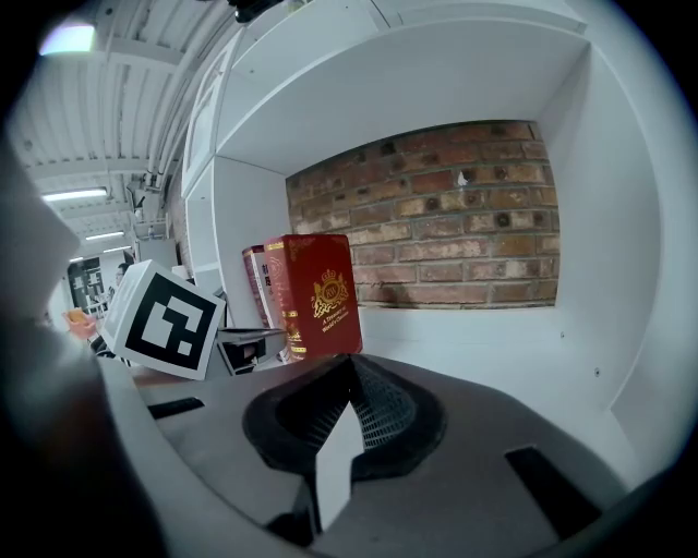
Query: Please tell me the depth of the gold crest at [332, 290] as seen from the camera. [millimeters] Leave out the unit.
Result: 284
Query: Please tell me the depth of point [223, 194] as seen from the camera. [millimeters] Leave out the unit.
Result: 296
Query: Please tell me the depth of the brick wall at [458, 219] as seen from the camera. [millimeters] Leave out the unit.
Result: 353
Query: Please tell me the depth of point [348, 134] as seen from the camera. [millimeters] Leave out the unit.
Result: 305
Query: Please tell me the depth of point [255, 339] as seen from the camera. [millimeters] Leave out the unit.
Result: 143
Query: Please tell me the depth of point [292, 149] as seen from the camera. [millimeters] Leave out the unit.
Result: 334
